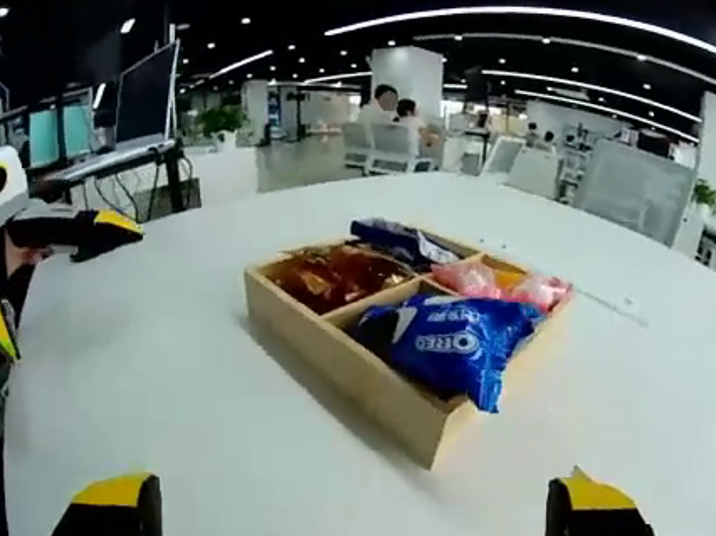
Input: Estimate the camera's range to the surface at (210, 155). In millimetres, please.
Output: Close to 1856 mm.
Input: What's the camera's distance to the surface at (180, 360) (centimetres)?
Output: Its depth is about 24.2 cm.
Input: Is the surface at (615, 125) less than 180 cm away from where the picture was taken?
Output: no
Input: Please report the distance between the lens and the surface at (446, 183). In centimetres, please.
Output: It's 94.2 cm away.
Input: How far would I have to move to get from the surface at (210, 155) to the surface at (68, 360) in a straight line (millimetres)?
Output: Somewhere around 1882 mm.
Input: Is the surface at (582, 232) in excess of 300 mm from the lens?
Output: yes
